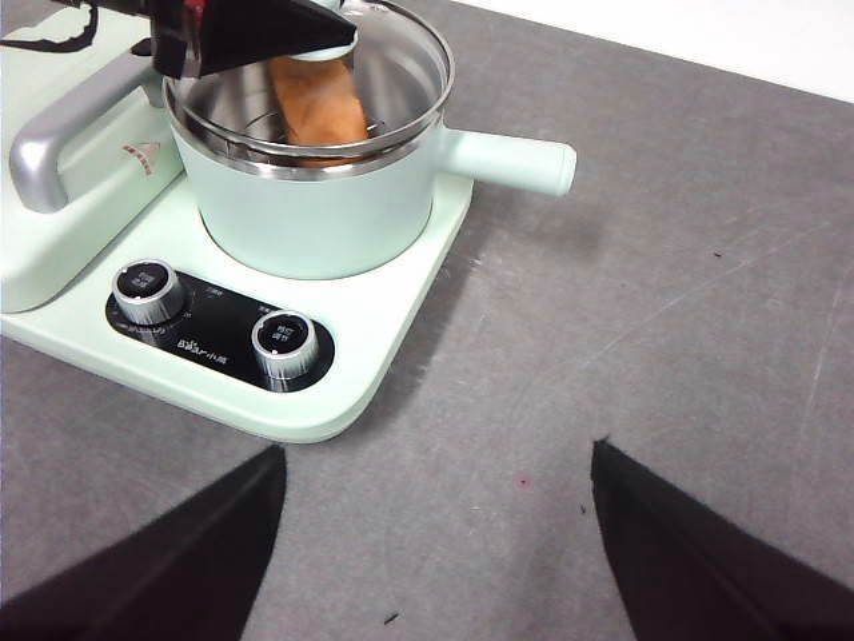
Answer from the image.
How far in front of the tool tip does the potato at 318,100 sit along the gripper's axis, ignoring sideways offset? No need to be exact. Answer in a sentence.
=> In the gripper's forward direction, the gap from the tips to the potato at 318,100 measures 25 centimeters.
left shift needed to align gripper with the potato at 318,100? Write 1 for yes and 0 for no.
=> 1
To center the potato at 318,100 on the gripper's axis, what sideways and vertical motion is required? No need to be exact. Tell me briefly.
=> The gripper should go 7 centimeters left and 6 centimeters up.
